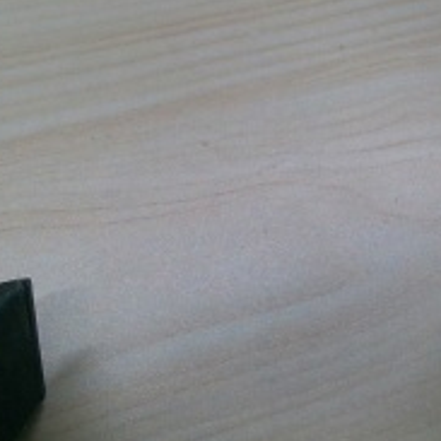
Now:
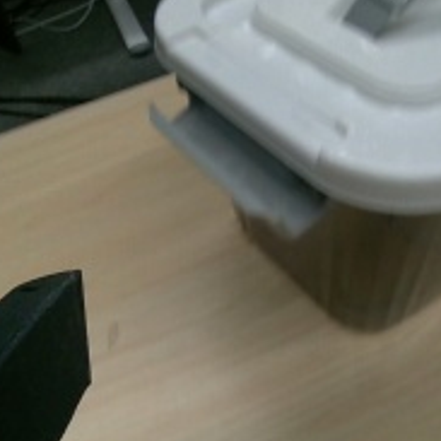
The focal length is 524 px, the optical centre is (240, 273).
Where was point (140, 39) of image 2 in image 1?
out of view
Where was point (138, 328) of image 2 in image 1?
out of view
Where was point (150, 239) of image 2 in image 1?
out of view
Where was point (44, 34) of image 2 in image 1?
out of view
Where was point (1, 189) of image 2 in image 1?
out of view
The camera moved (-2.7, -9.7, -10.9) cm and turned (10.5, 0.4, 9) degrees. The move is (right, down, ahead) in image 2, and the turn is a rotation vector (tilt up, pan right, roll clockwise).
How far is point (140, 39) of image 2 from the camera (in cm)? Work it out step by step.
Same point in image 1: out of view, so can't triangulate
Depth ≈ 162.6 cm
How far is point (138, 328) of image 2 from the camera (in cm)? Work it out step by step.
Same point in image 1: out of view, so can't triangulate
Depth ≈ 28.9 cm
